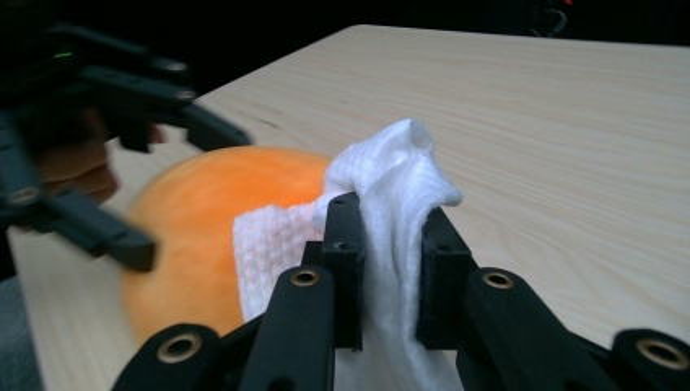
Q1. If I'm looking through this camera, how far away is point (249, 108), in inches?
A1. 18.0

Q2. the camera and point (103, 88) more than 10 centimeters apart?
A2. Yes.

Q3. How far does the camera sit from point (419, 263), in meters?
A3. 0.079

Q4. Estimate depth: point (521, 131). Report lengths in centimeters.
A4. 31.1

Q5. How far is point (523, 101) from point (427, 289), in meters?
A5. 0.335

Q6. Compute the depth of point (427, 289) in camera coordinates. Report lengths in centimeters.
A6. 7.5

